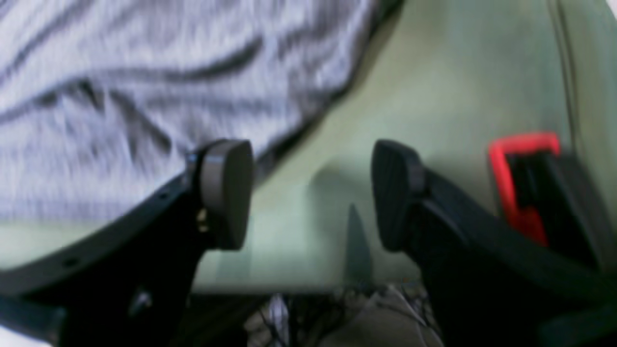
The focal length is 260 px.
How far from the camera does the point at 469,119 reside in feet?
0.464

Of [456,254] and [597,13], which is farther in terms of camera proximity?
[597,13]

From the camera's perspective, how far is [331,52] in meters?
0.156

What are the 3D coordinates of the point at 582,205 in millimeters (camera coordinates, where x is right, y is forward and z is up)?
(117, 111, -13)

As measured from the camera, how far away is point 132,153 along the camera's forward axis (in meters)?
0.166

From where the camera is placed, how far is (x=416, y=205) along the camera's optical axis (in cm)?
7.6

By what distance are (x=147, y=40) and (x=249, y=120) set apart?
0.093m

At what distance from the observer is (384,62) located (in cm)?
15.3

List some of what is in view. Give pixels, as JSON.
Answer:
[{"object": "T-shirt", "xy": [144, 72]}]

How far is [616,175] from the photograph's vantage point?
12.4 cm

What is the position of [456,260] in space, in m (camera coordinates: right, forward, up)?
(0.036, 0.064, -0.021)

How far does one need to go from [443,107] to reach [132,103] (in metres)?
0.192

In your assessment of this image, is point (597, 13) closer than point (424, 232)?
No

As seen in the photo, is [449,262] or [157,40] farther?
[157,40]

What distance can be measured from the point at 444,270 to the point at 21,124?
26.9cm

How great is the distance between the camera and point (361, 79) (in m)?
0.154

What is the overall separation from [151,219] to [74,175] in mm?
154

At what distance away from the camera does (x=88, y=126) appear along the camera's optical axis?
0.567 feet
